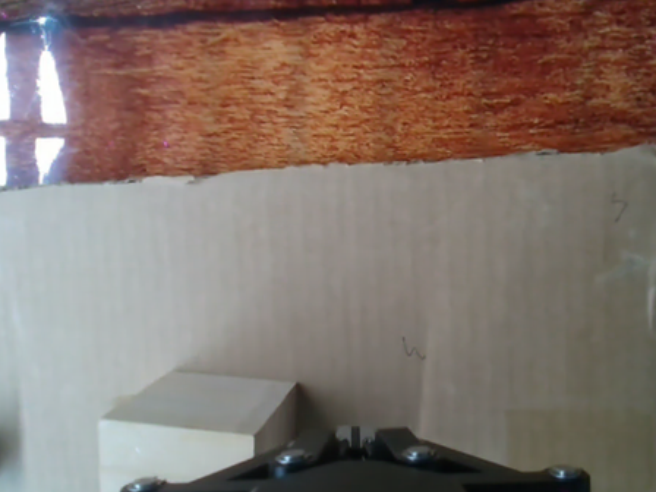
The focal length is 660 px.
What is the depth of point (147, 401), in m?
0.262
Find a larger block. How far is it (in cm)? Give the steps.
Location: (202, 420)
Edge pixels: (100, 469), (281, 382)
Apparent size = sqrt((281 - 100)**2 + (469 - 382)**2) = 201 px
Real size ~ 7.8 cm
Distance = focal length * real size / apparent size = 660 * 7.8 / 201 = 25.6 cm
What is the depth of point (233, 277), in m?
0.293
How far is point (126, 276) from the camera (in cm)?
30.1
